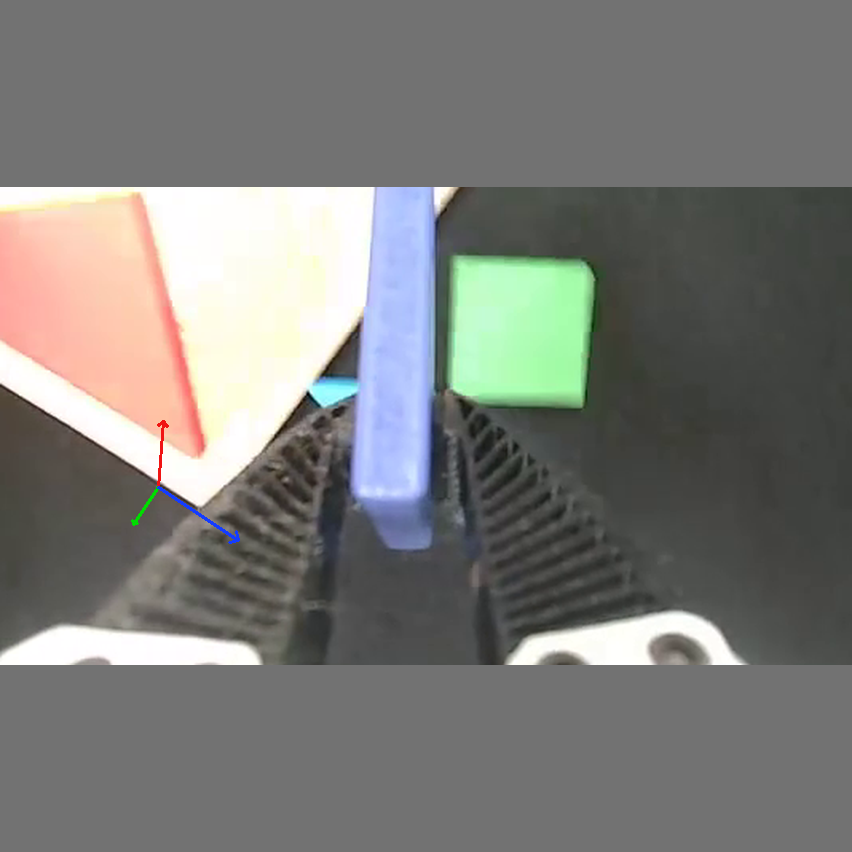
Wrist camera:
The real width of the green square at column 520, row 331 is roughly 3.9 centimeters.
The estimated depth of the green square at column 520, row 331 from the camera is 19.1 centimeters.
